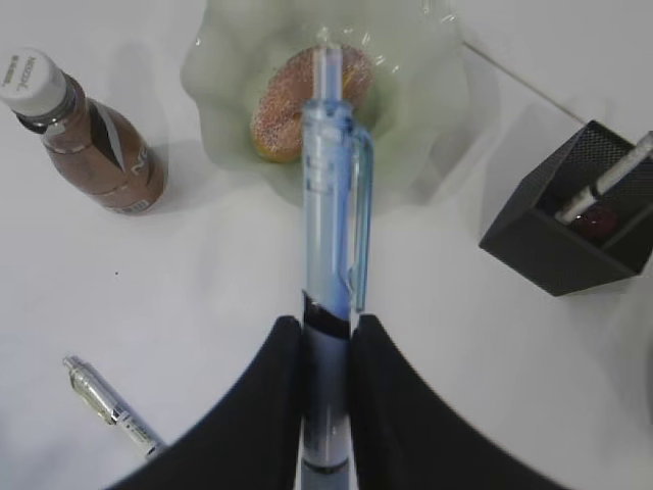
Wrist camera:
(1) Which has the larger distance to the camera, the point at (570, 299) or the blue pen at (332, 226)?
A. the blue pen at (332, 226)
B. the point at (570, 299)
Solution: B
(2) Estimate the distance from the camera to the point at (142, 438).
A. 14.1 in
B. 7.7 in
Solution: A
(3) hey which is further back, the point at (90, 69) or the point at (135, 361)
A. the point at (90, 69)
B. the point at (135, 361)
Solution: A
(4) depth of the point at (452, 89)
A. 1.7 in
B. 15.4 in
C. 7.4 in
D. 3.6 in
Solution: B
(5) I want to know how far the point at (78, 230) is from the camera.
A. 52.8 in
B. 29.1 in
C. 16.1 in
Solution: C
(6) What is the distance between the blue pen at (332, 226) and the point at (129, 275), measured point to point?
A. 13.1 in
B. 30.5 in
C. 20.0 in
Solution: A
